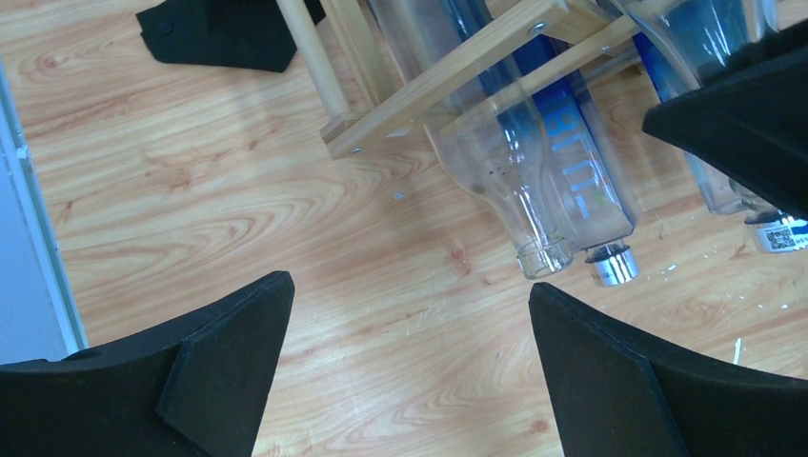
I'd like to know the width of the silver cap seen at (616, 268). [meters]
0.031 m
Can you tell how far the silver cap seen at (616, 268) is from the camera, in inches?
11.9 in
